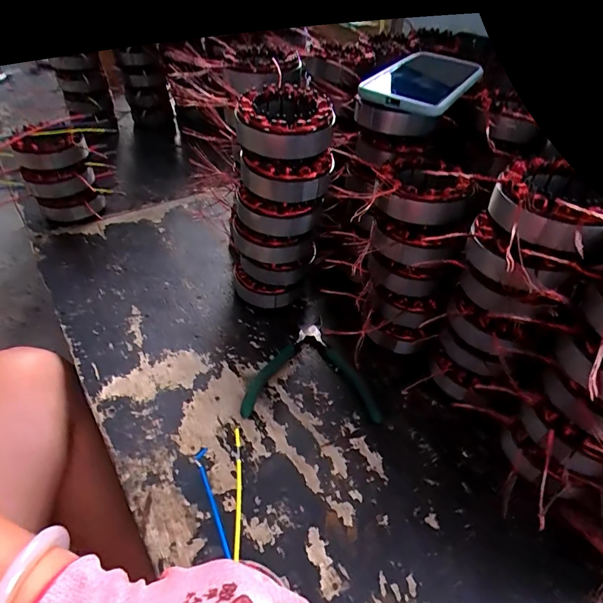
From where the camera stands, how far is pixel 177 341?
43.9 cm

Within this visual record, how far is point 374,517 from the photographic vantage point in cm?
32.1

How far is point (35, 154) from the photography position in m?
0.522

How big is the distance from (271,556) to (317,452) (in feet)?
0.296

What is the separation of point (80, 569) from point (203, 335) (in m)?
0.258

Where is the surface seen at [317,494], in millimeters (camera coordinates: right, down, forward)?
(13, 162, 331)

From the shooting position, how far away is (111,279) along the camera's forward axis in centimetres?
50.2

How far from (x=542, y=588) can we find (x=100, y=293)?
514 mm

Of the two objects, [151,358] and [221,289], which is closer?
[151,358]

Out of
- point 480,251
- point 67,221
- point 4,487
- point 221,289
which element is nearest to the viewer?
point 480,251

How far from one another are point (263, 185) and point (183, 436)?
24.0 cm

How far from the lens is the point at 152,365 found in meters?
0.412

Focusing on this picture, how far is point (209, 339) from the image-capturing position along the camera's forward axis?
450 mm

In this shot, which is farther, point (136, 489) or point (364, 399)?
point (364, 399)

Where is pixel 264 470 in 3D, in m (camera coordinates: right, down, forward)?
(-0.032, 0.147, 0.343)

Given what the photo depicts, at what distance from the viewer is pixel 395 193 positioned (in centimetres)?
34.4

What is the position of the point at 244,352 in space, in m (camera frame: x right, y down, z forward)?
(-0.063, 0.056, 0.434)

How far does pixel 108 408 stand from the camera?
0.372m

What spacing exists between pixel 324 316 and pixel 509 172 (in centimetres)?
25.8

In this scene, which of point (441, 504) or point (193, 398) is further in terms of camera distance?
point (193, 398)

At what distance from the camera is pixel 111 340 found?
0.430 metres

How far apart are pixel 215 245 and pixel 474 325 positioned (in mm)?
363

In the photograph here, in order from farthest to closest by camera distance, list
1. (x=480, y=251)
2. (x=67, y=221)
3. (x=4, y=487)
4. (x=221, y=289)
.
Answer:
1. (x=67, y=221)
2. (x=221, y=289)
3. (x=4, y=487)
4. (x=480, y=251)
